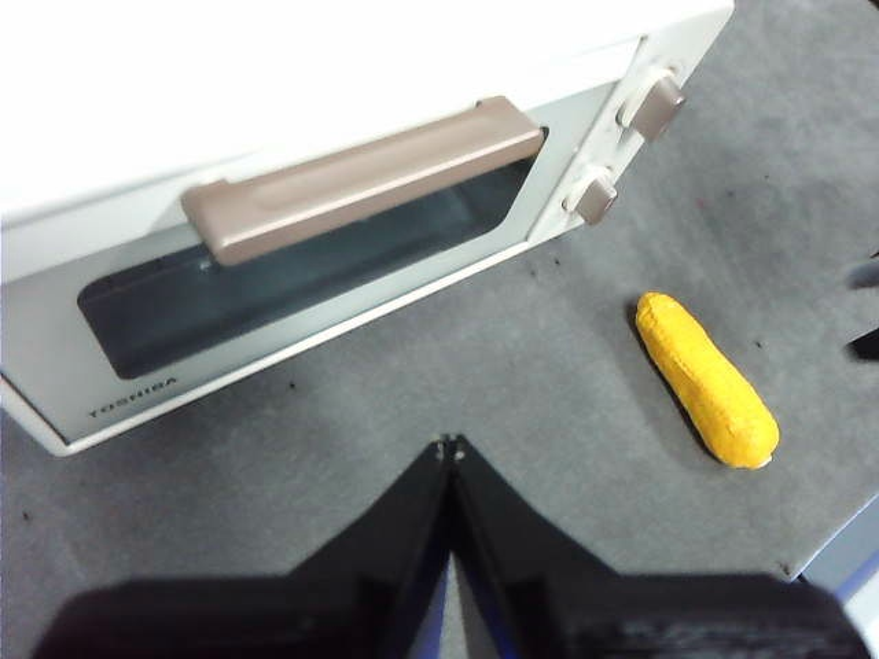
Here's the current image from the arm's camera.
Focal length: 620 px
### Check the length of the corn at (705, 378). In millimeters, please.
~134 millimetres

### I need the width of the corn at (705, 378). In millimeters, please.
~42 millimetres

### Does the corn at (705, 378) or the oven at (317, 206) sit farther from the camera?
the corn

